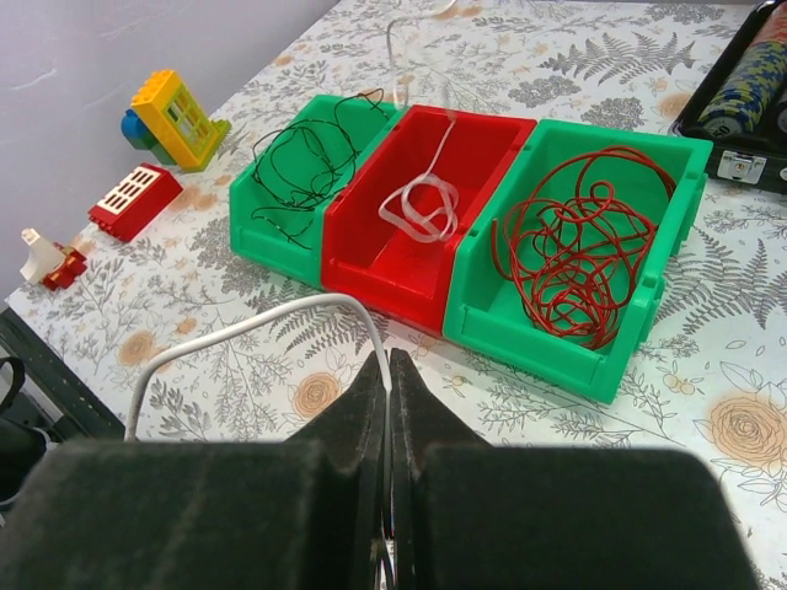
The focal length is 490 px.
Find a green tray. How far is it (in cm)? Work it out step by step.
Pixel: (487, 322)
Endpoints: (487, 205), (662, 275)
Apparent span = √((662 − 487)² + (275 − 205)²) = 188 px
True span ≈ 11.9 cm
Depth = focal length × true span / apparent span = 490 × 11.9 / 188 = 31.0 cm
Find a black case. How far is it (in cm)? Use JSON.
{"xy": [750, 160], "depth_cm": 35.6}
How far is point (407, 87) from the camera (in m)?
0.606
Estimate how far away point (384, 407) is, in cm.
9.7
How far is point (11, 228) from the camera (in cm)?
61.9
